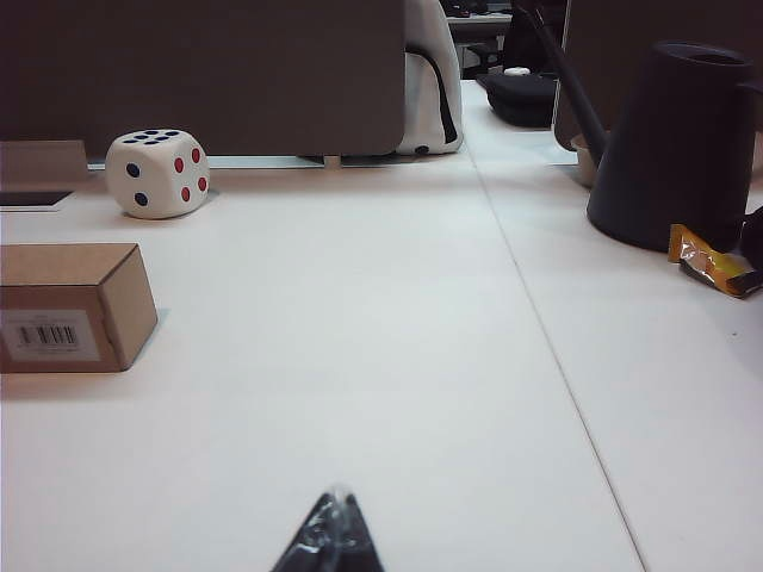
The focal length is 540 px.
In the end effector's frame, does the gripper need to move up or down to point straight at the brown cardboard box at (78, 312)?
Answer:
In the gripper frame, the vertical direction toward the brown cardboard box at (78, 312) is down.
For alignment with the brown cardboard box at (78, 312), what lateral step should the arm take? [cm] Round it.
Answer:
Roughly 19 cm to the left for the brown cardboard box at (78, 312).
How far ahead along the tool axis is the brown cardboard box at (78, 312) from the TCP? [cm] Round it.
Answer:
22 cm or so.
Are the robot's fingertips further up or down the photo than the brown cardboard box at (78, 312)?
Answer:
In the photo, the robot's fingertips appear further down.
